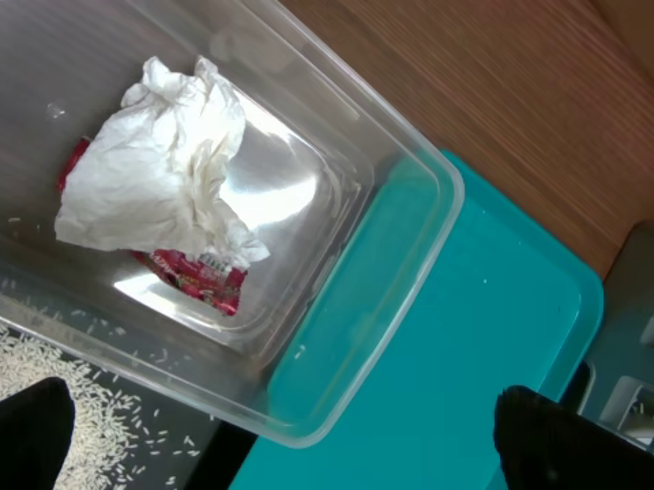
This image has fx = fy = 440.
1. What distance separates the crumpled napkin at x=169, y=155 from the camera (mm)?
about 252 millimetres
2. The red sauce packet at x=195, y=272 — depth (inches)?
about 10.5 inches
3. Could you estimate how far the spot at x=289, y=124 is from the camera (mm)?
about 318 millimetres
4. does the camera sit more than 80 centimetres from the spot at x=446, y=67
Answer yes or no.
no
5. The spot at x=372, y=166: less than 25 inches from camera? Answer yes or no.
yes
